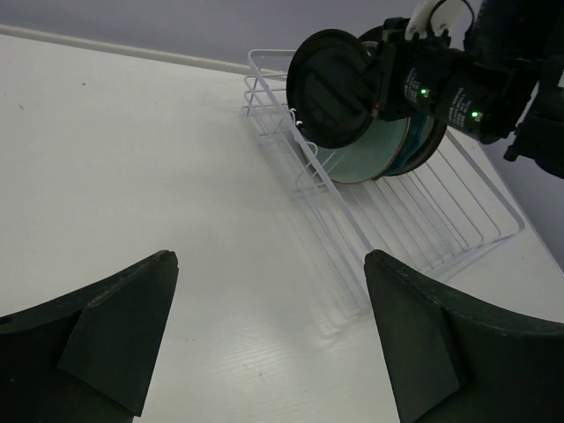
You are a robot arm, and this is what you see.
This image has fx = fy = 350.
distance camera to the table @ column 132, row 159	454 millimeters
range the spot at pixel column 337, row 376 to the table @ column 132, row 159	378 millimeters
d(the spot at pixel column 148, row 369, the spot at pixel column 536, row 217)	919 millimeters
the spot at pixel column 536, row 217 distance to camera	787 millimeters
distance camera to the spot at pixel column 349, row 110	443 millimeters
further back: the spot at pixel column 434, row 300 or the spot at pixel column 450, row 168	The spot at pixel column 450, row 168
the spot at pixel column 337, row 376 depth value	409 millimeters
